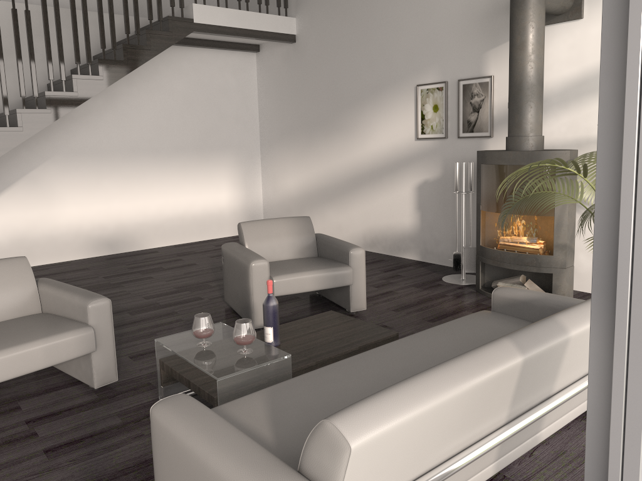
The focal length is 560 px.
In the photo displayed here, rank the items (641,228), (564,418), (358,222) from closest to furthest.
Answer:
(641,228), (564,418), (358,222)

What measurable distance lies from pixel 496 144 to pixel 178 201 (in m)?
4.36

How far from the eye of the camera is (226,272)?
4.56 m

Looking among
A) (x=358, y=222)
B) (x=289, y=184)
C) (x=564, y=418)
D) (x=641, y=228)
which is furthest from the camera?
(x=289, y=184)

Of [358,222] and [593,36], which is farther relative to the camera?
[358,222]

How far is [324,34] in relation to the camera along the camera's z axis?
7012 millimetres

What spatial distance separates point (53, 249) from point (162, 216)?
142cm

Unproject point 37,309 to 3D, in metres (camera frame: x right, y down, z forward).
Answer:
(-1.73, 0.55, 3.40)

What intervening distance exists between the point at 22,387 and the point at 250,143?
218 inches

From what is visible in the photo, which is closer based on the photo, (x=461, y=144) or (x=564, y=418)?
(x=564, y=418)

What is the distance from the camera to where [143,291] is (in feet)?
17.3

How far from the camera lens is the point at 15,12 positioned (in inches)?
211

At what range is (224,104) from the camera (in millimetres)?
7983

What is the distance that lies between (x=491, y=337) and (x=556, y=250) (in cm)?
196

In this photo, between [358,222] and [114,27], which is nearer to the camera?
[114,27]

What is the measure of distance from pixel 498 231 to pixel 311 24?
3978mm

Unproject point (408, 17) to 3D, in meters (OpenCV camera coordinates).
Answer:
(0.94, -2.16, 5.95)

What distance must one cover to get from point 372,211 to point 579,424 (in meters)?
4.26

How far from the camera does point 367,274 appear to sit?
5.68m

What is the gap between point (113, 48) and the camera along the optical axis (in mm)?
5967

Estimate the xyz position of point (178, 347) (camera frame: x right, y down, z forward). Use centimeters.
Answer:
(-72, 65, 281)

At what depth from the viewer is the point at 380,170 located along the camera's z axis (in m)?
6.53

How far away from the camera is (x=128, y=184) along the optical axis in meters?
7.19
